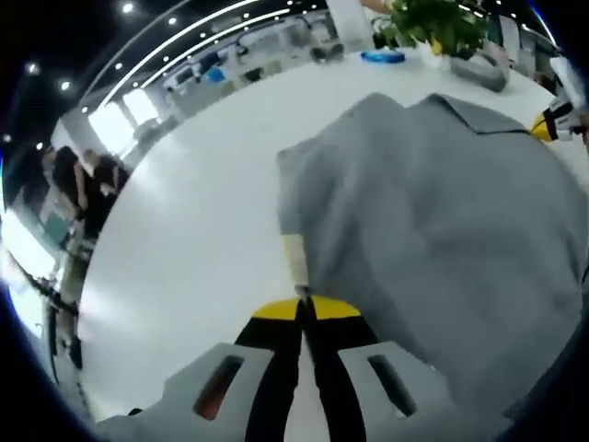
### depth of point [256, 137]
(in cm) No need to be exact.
Its depth is about 32cm.

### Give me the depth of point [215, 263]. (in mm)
I'd say 170mm.

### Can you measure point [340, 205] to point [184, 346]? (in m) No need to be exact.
Looks like 0.19m.

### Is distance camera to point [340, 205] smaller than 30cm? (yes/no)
Yes

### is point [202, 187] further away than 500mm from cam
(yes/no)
No

